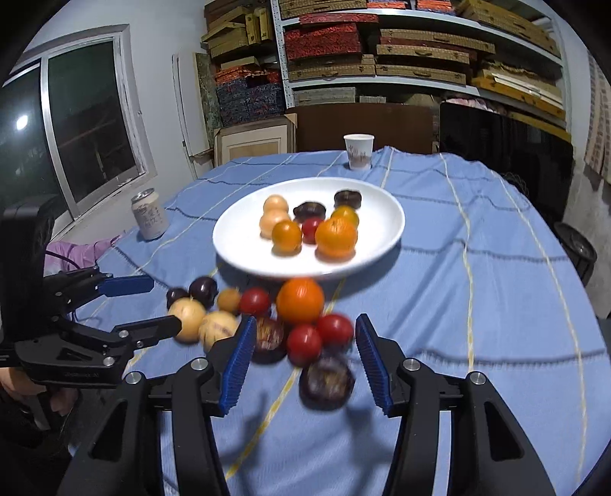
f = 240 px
Judging by eye, the smaller orange fruit at pixel (286, 235) is 27.5 cm from the camera.
The camera is separated from the paper cup at pixel (358, 151) by 50.1 cm.
When the drink can at pixel (149, 219) and the spot at (391, 361) are compared by camera distance, the farther is the drink can at pixel (149, 219).
